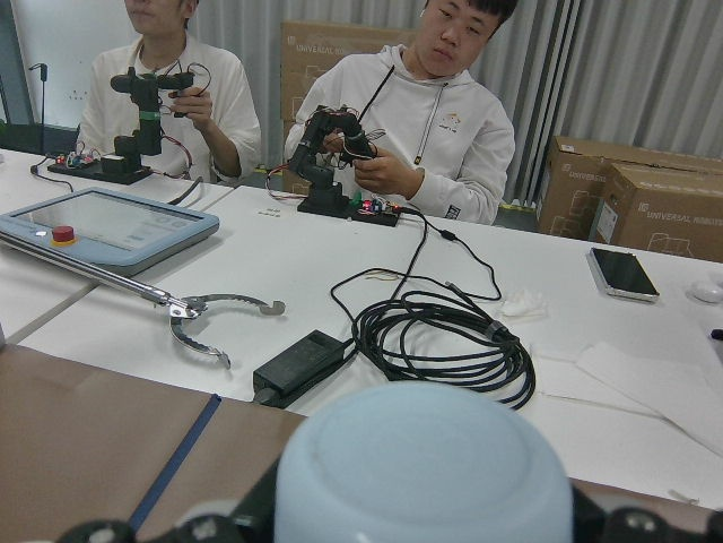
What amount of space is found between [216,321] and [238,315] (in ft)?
0.104

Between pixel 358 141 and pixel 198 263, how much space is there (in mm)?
471

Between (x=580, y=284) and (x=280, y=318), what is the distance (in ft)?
1.610

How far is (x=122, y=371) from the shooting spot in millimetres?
585

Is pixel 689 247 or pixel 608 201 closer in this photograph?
pixel 689 247

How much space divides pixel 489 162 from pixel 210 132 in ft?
2.293

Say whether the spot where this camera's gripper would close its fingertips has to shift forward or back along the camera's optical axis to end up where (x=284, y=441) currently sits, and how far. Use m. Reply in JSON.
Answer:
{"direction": "forward", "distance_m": 0.254}

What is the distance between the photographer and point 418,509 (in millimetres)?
104

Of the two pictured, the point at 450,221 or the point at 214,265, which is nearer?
the point at 214,265

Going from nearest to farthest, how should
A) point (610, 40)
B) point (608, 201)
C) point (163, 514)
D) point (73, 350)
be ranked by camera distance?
1. point (163, 514)
2. point (73, 350)
3. point (608, 201)
4. point (610, 40)

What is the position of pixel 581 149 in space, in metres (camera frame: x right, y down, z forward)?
(1.132, -0.633, 2.736)

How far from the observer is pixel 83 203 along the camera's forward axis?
2.992 feet

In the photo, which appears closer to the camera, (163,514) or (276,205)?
(163,514)

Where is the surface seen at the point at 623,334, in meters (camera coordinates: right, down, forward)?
(0.361, 0.087, 0.732)

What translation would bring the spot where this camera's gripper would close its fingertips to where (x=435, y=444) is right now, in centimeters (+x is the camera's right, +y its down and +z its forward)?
(0.5, -1.8, -4.1)

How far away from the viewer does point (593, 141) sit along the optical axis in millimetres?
2933

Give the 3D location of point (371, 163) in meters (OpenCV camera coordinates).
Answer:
(0.016, -0.237, 1.154)

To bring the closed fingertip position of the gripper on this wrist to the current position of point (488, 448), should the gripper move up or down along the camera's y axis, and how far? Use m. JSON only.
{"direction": "up", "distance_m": 0.018}

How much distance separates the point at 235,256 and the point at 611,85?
269.6cm

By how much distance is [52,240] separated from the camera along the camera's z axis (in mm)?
763

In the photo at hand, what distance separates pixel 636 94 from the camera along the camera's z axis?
9.272 feet

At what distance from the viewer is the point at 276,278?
79.5 centimetres

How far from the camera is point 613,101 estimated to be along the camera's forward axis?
112.71 inches

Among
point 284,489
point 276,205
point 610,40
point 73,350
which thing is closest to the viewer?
point 284,489

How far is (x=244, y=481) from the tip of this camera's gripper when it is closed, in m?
0.259

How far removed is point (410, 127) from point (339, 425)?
50.02 inches

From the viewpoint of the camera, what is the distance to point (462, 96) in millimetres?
1314
